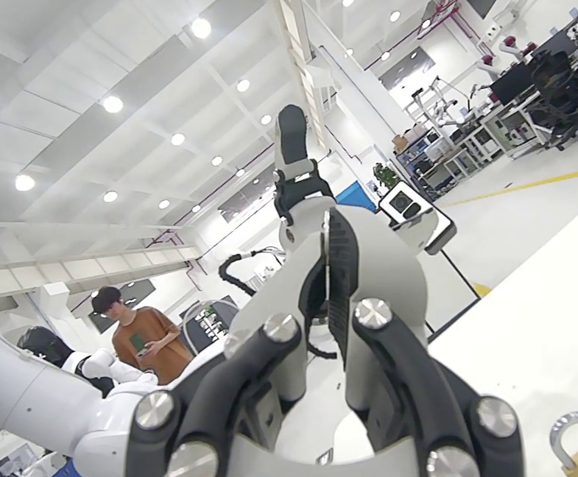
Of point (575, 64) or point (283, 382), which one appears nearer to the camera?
point (283, 382)

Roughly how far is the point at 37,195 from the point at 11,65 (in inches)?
88.08

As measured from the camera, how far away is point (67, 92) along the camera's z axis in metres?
3.784

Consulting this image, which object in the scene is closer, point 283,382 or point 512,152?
point 283,382

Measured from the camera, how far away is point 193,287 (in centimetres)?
759.5

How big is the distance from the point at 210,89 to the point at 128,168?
1.872m

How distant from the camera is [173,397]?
80 millimetres

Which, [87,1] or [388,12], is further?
[388,12]

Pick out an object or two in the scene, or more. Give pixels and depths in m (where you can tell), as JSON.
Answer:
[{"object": "bright steel shackle", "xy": [576, 428]}, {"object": "key", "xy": [328, 258], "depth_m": 0.121}]

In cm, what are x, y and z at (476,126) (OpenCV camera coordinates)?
(295.2, -175.8, 526.5)

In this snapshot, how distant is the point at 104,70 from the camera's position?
3.779 metres

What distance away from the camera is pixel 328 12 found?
5.198 metres

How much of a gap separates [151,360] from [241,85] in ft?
15.103

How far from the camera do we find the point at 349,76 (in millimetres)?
5372

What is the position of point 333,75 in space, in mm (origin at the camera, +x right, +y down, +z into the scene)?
(729, -2548, 5389)

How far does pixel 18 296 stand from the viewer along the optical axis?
17.528 feet

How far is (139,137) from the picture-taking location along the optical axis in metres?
5.384

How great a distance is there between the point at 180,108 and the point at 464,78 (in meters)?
4.783
